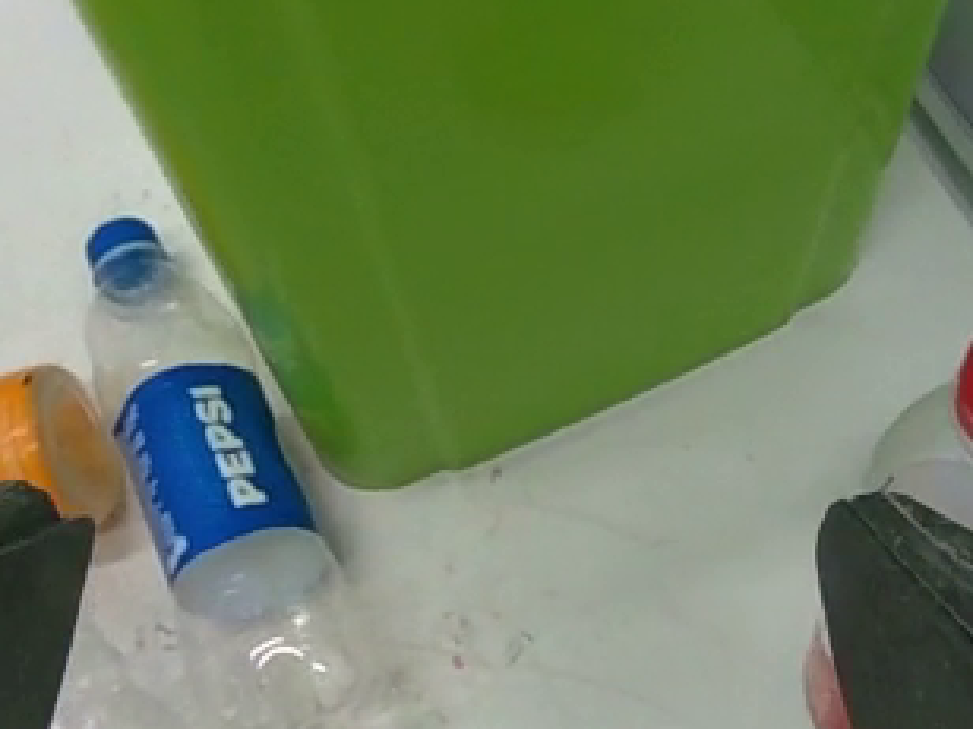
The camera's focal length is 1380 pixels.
Considering only the vertical axis of the image, is the blue label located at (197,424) down or up from the blue-labelled bottle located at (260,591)?
=> up
Is the blue label too wide to fit in the gripper, which opens to 0.1 meters?
=> no
Which way, right or left, should the blue label be shifted to be centred horizontally in the image?
=> right
